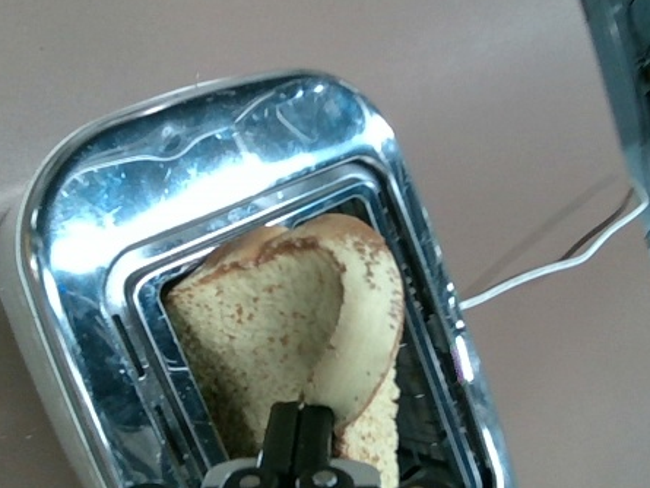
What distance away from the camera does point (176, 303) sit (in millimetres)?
182

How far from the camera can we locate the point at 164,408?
0.574ft

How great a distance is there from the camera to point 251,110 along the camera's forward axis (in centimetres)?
19.5

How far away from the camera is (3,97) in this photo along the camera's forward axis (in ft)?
1.034

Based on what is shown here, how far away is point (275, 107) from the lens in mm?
200

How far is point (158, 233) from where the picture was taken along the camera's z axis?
0.176m

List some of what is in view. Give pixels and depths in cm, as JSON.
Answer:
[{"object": "brown speckled bread", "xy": [278, 322], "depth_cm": 17.1}]

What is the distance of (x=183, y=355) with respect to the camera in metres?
0.179

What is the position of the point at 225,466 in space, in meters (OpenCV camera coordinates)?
(-0.024, 0.054, 0.138)

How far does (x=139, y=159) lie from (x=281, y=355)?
0.243 ft

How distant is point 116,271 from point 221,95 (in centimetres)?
6.8

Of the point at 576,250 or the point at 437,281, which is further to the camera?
the point at 576,250

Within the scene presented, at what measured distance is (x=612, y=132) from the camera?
64.3cm

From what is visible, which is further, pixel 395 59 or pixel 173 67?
pixel 395 59

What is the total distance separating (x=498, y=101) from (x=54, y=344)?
0.479 metres

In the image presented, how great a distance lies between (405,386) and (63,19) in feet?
0.941

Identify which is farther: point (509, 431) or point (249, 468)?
point (509, 431)

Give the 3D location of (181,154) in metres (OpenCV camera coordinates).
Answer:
(-0.046, -0.029, 0.181)
